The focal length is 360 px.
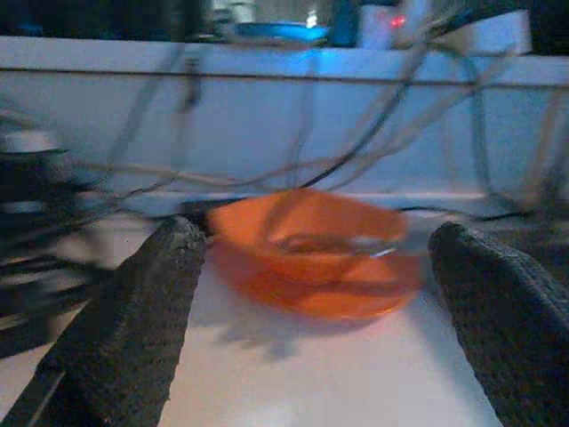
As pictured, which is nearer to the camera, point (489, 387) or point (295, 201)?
point (489, 387)

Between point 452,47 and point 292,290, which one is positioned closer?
point 292,290

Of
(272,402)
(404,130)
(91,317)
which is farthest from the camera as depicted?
(404,130)

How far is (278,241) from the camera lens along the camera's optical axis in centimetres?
42.9

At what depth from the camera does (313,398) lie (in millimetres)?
243

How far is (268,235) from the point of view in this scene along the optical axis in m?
0.426

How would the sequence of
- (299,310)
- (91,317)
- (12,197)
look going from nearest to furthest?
(91,317), (299,310), (12,197)

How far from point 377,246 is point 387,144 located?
238 mm

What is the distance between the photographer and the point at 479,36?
0.448 m

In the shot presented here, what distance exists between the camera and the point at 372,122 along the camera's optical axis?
1.621 ft

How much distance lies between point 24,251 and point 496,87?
2.036ft

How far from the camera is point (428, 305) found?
34.8 centimetres

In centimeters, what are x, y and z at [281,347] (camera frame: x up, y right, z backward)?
(-10.5, -0.5, -28.7)

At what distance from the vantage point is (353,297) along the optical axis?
342mm

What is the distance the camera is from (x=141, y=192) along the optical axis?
20.09 inches

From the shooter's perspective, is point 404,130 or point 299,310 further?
point 404,130

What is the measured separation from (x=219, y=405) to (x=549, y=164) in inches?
21.69

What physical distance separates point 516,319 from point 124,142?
0.513 meters

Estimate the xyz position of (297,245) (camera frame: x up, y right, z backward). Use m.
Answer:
(-0.034, 0.012, -0.421)

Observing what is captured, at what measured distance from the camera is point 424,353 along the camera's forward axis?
28.6 centimetres

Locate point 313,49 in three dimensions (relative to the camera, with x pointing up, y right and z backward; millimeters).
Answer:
(209, 33, -450)

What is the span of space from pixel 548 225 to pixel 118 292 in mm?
619
